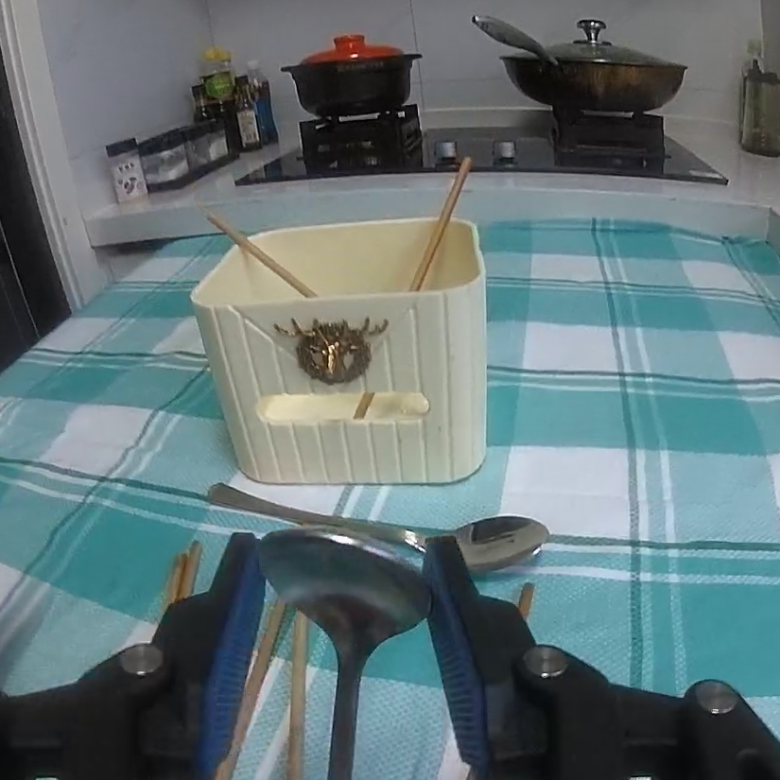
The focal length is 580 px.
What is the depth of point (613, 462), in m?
0.326
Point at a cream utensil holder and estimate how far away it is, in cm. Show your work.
Location: (290, 361)
Opposite edges: (206, 352), (485, 350)
Apparent span = √((485 - 206)² + (352 - 350)²) = 279 px
Physical span ≈ 14.9 cm
Distance from the camera = focal length × physical span / apparent span = 580 × 14.9 / 279 = 31.0 cm
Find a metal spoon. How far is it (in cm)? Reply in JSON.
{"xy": [390, 597], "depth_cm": 10.5}
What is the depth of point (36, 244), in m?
0.836
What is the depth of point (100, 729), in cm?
6.2
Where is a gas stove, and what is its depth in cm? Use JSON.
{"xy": [385, 144], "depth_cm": 91.7}
